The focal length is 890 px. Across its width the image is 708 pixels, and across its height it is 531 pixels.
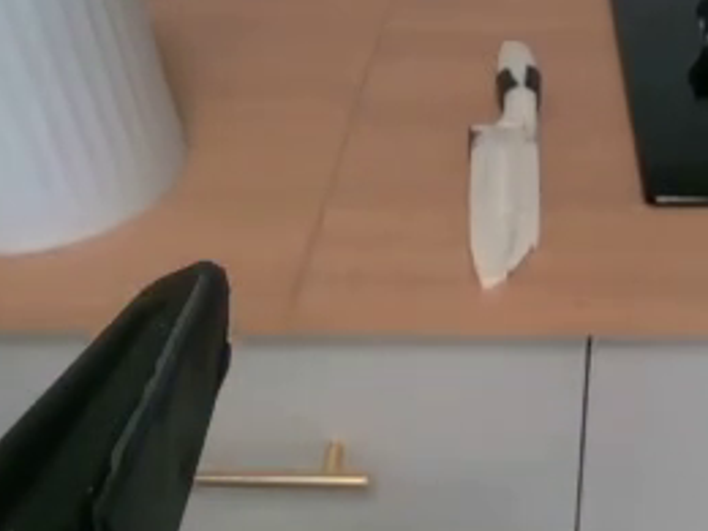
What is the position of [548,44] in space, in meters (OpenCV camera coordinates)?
(0.148, -0.167, 0.671)

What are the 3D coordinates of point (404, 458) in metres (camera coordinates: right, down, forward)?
(0.031, 0.118, 0.536)

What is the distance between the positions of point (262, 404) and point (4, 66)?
0.216m

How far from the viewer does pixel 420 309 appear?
445 millimetres

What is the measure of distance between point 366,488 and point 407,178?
197 mm

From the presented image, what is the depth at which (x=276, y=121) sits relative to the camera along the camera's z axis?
24.30 inches

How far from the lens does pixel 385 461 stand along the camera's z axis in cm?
54.1

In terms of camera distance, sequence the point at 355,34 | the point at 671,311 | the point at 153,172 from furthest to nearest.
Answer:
the point at 355,34
the point at 153,172
the point at 671,311

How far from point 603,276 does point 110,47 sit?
0.288 meters

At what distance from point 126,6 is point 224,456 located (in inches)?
10.31

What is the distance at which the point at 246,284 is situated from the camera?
0.475m

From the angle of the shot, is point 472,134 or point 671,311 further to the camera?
point 472,134

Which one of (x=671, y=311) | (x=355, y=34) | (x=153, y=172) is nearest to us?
(x=671, y=311)

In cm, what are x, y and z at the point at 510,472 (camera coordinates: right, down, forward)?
(9.6, 12.7, 53.1)

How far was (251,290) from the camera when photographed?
0.472 m

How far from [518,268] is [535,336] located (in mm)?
45

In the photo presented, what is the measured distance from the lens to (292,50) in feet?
2.323

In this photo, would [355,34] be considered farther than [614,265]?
Yes

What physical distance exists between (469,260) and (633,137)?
16.0 cm

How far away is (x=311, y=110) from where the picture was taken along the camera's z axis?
2.043 ft

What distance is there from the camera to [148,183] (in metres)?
0.549

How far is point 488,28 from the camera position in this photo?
707 millimetres

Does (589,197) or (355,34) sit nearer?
(589,197)
